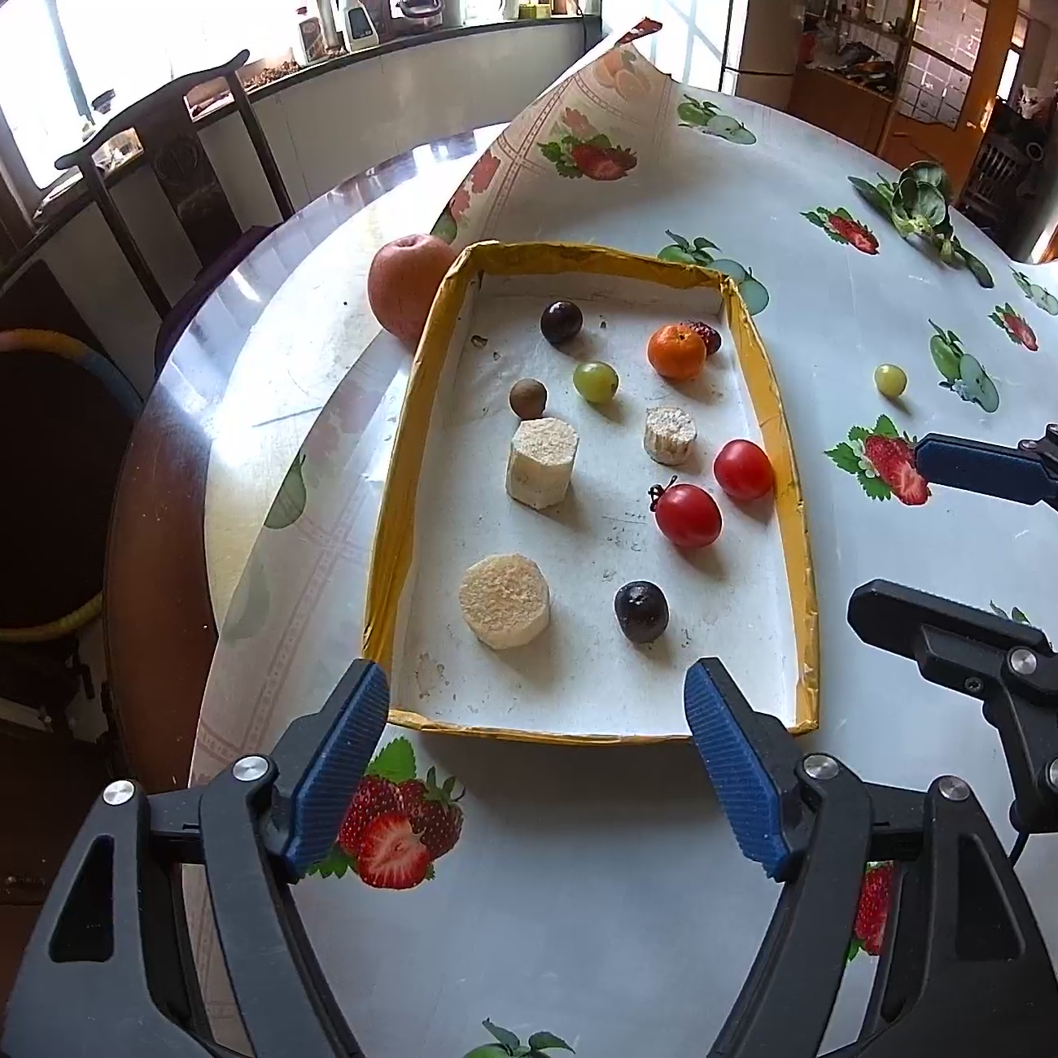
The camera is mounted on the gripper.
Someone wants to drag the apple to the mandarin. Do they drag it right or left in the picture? right
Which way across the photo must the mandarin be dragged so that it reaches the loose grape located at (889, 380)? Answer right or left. right
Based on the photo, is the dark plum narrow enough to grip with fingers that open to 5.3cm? Yes
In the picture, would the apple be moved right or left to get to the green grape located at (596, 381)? right
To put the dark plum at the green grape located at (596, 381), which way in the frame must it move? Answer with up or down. up
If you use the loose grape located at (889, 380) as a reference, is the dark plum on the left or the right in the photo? left
